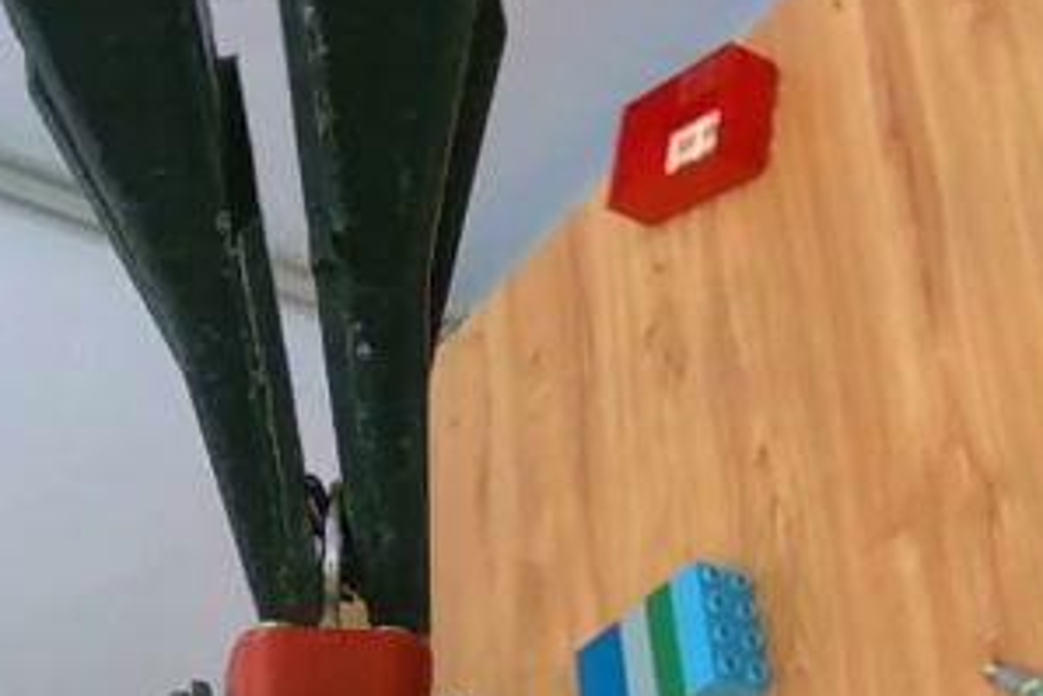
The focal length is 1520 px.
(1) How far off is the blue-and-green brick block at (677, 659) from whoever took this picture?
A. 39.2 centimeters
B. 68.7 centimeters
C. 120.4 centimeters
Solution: B
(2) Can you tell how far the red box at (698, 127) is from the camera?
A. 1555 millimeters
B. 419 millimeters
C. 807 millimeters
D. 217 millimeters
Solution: C
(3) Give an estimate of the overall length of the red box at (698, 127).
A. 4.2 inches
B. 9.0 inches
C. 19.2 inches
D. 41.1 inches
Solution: A
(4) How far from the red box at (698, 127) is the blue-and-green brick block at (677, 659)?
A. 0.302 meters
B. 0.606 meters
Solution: A
